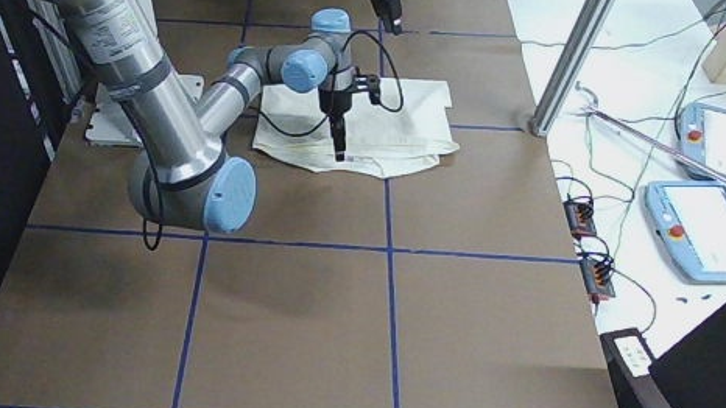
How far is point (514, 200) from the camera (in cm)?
131.3
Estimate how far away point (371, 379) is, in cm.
106.4
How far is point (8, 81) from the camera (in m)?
1.23
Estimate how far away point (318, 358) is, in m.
1.09
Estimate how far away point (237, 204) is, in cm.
85.3
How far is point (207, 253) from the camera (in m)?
1.23
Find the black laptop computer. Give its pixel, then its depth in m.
(722, 382), 0.876 m
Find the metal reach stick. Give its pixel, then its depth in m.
(670, 148), 1.531 m
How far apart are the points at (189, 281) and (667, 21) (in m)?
1.83
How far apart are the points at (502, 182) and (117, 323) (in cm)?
91.7
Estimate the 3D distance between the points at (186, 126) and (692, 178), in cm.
136.2
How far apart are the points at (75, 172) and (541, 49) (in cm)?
145.0
